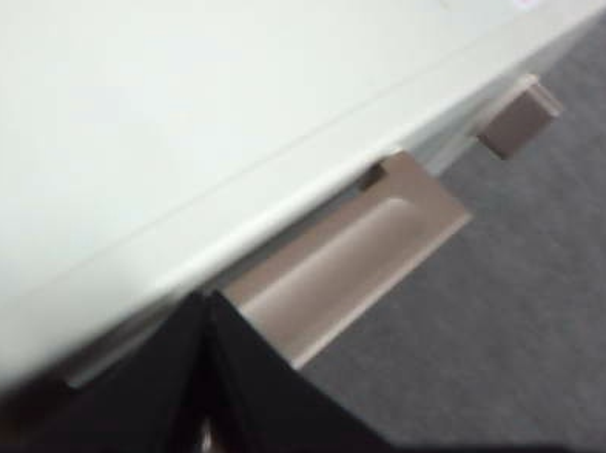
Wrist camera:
Tell me whether the jaws would still fall short of the beige handle at pixel (353, 253) once pushed 1 inch along their axis.
Yes

